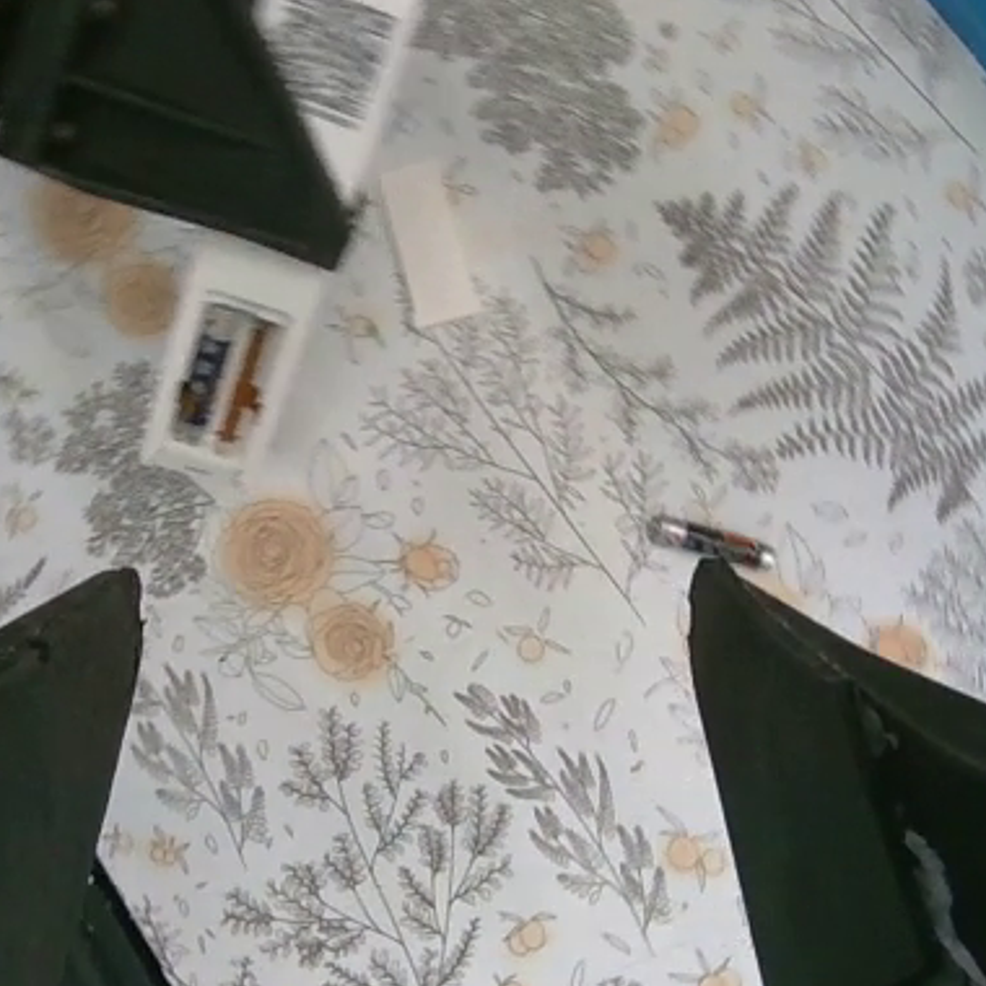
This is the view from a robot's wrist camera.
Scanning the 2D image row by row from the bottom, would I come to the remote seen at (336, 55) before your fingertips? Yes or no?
No.
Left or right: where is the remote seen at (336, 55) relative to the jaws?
Left.
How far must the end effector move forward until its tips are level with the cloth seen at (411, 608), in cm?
11.3 centimetres.
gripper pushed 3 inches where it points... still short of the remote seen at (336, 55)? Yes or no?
Yes.
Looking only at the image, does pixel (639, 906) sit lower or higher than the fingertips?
Lower.
